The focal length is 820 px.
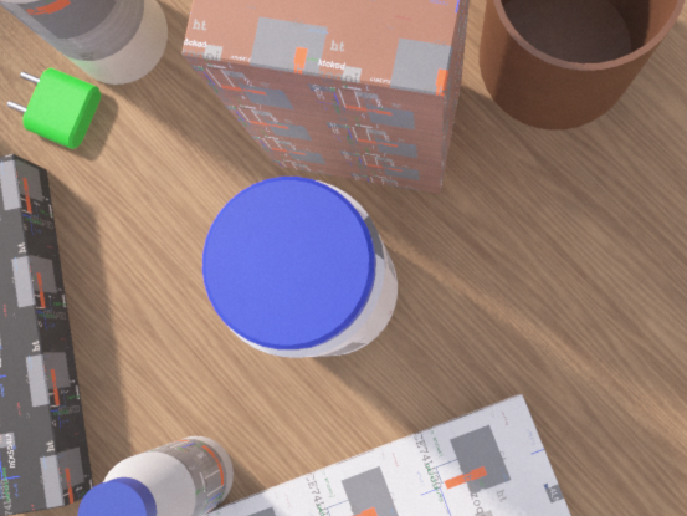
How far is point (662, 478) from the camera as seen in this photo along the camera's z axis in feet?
1.43

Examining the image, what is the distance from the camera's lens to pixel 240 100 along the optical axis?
346 millimetres

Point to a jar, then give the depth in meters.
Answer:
(298, 269), 0.323 meters

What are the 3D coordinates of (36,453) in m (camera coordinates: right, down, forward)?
(-0.163, 0.104, 0.433)

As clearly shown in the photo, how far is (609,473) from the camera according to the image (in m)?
0.44

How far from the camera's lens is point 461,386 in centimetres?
45.2

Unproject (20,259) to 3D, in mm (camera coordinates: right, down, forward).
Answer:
(-175, 1, 446)

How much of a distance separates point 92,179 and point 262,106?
18.2 centimetres

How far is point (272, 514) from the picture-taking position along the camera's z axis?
1.454ft

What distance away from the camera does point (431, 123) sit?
32.4cm

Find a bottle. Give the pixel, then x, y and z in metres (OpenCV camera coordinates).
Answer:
(155, 495), at (-0.082, 0.104, 0.357)

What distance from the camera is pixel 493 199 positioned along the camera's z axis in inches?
18.18

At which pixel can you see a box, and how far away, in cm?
(338, 39), 29.3 cm

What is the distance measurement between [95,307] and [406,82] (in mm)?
270

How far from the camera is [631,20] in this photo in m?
0.45
